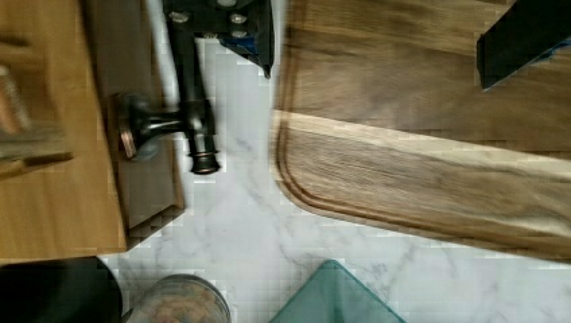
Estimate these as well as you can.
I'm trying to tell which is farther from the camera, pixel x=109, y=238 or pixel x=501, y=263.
pixel x=501, y=263
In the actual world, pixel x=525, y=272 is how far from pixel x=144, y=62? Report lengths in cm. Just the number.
39.5
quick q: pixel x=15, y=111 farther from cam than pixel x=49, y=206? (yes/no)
No
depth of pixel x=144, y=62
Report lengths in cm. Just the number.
35.7
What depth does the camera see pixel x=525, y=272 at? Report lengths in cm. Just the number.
39.1
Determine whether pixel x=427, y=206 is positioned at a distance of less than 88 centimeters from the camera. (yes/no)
Yes
